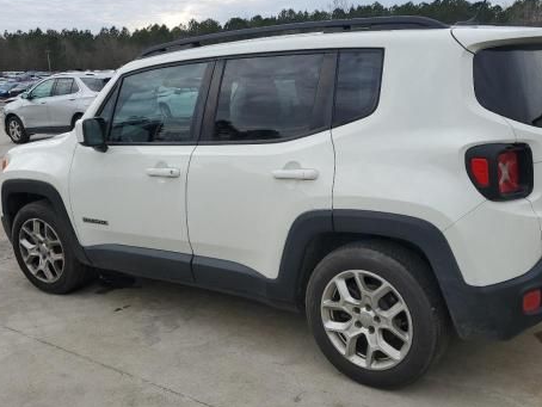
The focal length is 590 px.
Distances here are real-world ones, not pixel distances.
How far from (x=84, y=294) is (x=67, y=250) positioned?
1.39 ft

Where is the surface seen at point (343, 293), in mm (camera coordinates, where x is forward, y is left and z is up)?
(2976, -366, -453)

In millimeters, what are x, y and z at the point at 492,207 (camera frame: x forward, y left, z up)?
(2546, -964, -15)

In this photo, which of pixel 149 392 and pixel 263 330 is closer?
pixel 149 392

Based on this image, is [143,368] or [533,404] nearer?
[533,404]

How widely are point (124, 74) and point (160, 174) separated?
0.86 m

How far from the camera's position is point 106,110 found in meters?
4.13

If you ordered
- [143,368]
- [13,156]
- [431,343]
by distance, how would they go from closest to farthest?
[431,343], [143,368], [13,156]

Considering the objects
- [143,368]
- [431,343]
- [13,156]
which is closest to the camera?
[431,343]

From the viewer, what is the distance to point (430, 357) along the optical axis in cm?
279

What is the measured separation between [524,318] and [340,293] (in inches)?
34.4

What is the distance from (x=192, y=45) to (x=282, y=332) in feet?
6.26

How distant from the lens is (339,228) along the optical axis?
9.64ft

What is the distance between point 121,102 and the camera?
13.3ft

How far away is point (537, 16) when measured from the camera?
63876 millimetres

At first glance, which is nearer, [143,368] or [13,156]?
[143,368]

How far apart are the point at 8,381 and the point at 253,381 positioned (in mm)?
1383

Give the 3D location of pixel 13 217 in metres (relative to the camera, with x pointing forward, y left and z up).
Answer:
(4.90, 2.08, -0.12)

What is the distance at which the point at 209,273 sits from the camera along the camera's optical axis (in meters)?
3.56

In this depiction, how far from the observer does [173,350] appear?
3631mm

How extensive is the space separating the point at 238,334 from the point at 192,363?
1.42ft

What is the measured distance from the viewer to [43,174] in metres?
4.39

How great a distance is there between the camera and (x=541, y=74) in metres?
2.95
